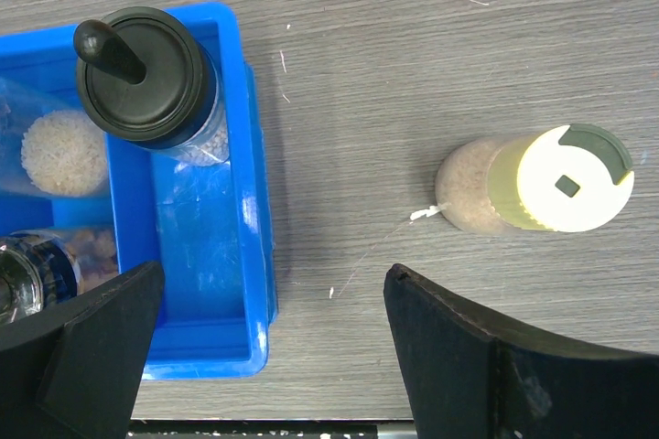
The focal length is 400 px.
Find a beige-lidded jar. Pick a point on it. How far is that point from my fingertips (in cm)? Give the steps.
Where the fingertips would meet: pixel (270, 272), depth ≈ 14.9 cm
Beige-lidded jar: pixel (548, 180), depth ≈ 16.9 cm
Ahead = object depth − fingertip depth = 16.9 − 14.9 = 2.0 cm
Right of the fingertips ≈ 11.9 cm
Down from the fingertips ≈ -3.7 cm
Total distance = √(ahead² + right² + down²) = √(2.0² + 11.9² + (-3.7)²) = 12.6 cm
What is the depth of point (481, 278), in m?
0.277
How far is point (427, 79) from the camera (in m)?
0.274
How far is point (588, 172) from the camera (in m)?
0.167
